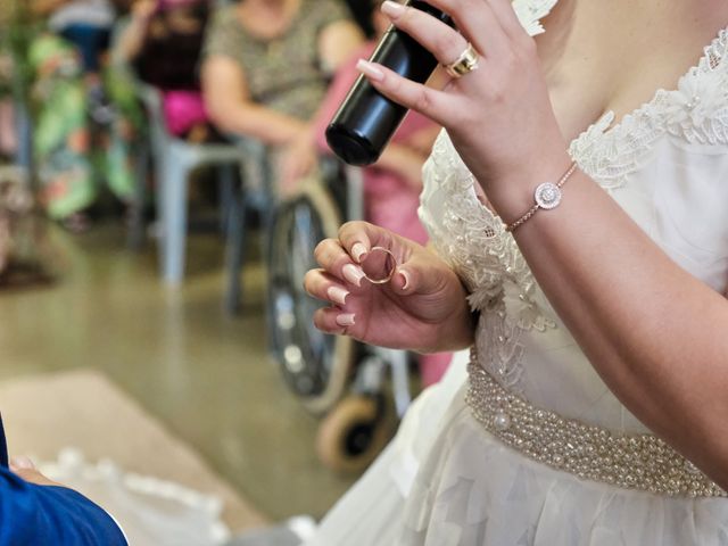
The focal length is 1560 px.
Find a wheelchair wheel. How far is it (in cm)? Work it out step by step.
Location: (297, 308)
Opposite edges: (297, 197), (315, 413)
Size in pixels = sqrt((315 - 297)^2 + (413 - 197)^2) = 217 px
True size: about 56.7 cm
Depth = focal length * true size / size in pixels = 1560 * 56.7 / 217 = 407.6 cm
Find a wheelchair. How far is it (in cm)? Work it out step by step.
Location: (320, 354)
Opposite edges: (304, 185), (358, 470)
Size in pixels = sqrt((358 - 304)^2 + (470 - 185)^2) = 290 px
True size: about 72.3 cm
Depth = focal length * true size / size in pixels = 1560 * 72.3 / 290 = 388.9 cm
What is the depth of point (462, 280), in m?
2.231
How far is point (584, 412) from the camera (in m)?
2.140
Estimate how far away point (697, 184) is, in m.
2.044
